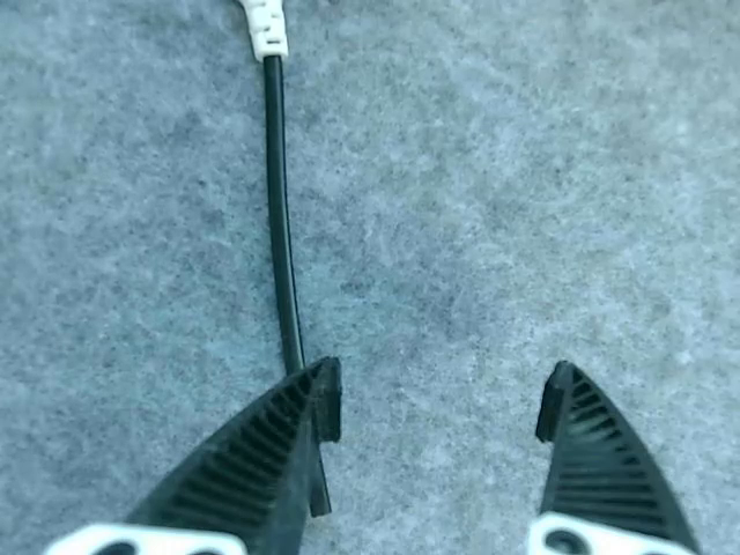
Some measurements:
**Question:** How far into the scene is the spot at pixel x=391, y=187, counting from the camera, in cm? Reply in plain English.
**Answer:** The camera sees the spot at pixel x=391, y=187 at a depth of 15.4 cm.

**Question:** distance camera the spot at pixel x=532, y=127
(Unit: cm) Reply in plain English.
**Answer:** Measured from the camera, the spot at pixel x=532, y=127 is 15.8 cm away.

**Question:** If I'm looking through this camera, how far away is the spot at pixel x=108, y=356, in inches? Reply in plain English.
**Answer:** The z-distance from the camera to the spot at pixel x=108, y=356 is 5.7 in.

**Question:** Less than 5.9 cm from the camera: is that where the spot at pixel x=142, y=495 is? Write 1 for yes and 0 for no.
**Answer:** 0

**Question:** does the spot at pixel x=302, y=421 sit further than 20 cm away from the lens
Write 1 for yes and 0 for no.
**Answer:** 0

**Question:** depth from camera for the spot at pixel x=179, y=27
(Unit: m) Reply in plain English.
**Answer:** The camera sees the spot at pixel x=179, y=27 at a depth of 0.158 m.

